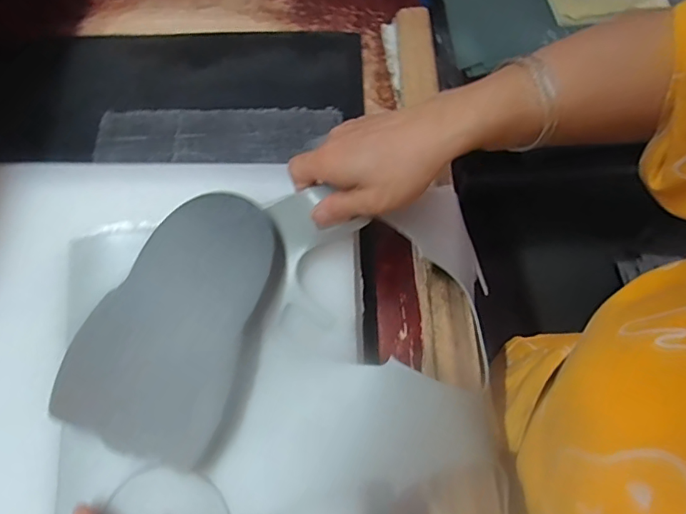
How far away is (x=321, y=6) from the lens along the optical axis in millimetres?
565

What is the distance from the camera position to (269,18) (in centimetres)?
55.8

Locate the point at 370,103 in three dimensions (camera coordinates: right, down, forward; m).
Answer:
(0.028, -0.160, 0.508)

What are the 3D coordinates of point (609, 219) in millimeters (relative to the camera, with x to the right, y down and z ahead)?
(734, -104, 1375)

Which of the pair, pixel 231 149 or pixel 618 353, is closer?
pixel 618 353

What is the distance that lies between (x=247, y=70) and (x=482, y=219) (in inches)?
43.30

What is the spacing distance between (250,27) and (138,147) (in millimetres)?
200

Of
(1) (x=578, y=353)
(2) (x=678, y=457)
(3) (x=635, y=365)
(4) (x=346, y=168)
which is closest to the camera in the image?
(2) (x=678, y=457)

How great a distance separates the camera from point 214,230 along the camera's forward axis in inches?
14.14

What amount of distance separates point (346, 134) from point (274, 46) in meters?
0.26

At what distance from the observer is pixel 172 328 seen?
0.33 meters

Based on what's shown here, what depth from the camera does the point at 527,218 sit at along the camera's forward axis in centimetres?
144.0

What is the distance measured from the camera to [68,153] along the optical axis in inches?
18.66

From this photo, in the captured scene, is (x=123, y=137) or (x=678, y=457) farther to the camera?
(x=123, y=137)

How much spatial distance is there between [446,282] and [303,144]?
19.4cm

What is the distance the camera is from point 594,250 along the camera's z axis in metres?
1.44

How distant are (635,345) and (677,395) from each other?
0.03 metres

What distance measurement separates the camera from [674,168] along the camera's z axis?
0.33 metres

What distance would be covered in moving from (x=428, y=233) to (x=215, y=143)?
23.2 cm

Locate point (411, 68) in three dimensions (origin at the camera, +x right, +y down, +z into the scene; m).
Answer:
(0.071, -0.197, 0.509)

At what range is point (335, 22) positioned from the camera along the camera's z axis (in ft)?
1.83

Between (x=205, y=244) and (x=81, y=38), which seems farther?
(x=81, y=38)

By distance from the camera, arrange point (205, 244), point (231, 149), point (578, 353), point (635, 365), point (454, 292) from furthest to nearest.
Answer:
point (231, 149) > point (454, 292) > point (205, 244) > point (578, 353) > point (635, 365)
